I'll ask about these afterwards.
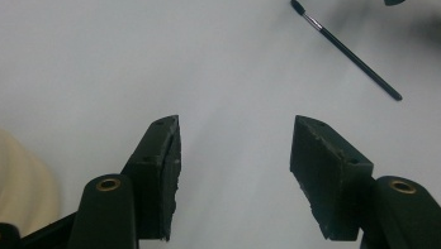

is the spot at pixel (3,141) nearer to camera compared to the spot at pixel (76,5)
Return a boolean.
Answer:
true
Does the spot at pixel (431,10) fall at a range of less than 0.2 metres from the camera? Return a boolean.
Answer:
false
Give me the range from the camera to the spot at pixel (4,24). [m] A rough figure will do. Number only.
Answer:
0.27
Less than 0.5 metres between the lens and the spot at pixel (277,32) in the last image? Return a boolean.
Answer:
true
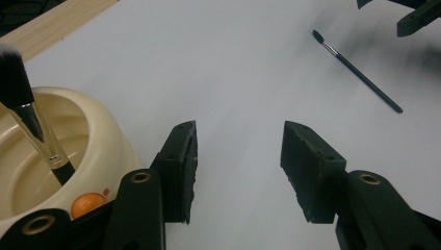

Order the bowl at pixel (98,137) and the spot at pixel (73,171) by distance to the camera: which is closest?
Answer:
bowl at pixel (98,137)
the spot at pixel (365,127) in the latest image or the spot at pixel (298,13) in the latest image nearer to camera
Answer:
spot at pixel (365,127) in the latest image
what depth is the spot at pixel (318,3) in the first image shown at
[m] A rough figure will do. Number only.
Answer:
0.34
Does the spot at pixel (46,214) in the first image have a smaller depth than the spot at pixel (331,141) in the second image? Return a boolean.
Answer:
true
